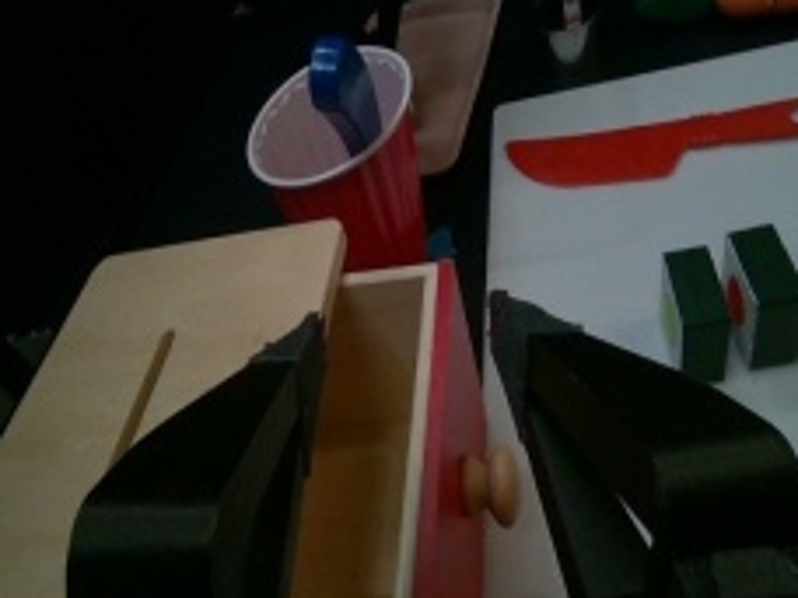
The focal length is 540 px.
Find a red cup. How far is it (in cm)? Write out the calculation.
Location: (376, 194)
Edge pixels: (254, 168), (415, 153)
Apparent size = √((415 − 254)² + (168 − 153)²) = 162 px
Physical size ≈ 8.2 cm
Depth = focal length × physical size / apparent size = 540 × 8.2 / 162 = 27.3 cm
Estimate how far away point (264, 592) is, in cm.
10.2
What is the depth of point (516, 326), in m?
0.124
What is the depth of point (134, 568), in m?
0.069
